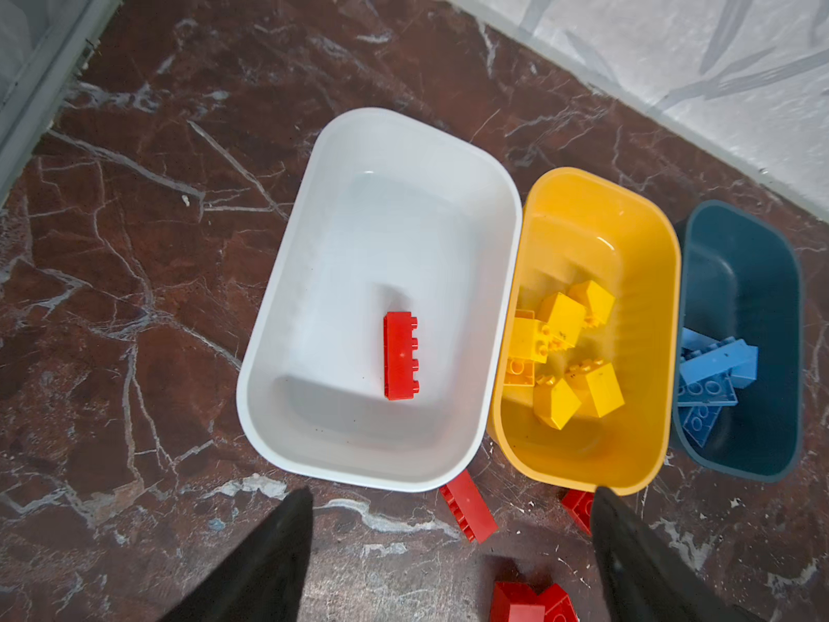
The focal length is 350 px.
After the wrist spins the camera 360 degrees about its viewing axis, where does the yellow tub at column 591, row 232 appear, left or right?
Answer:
right
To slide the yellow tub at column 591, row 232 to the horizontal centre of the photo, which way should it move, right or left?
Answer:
left
